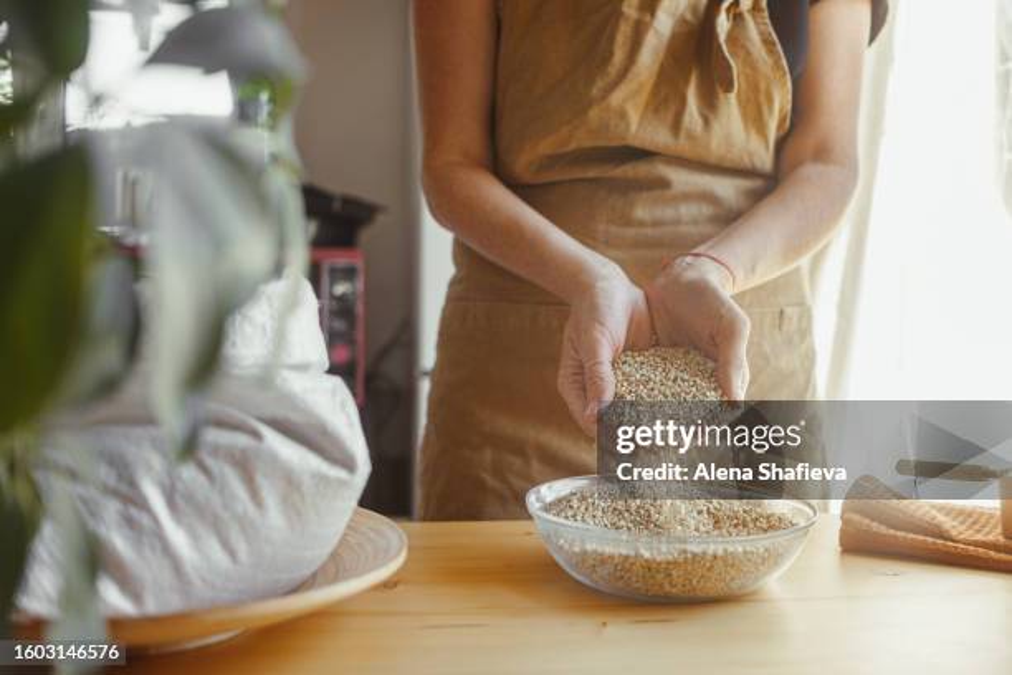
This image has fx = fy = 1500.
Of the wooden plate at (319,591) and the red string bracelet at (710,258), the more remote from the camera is the red string bracelet.
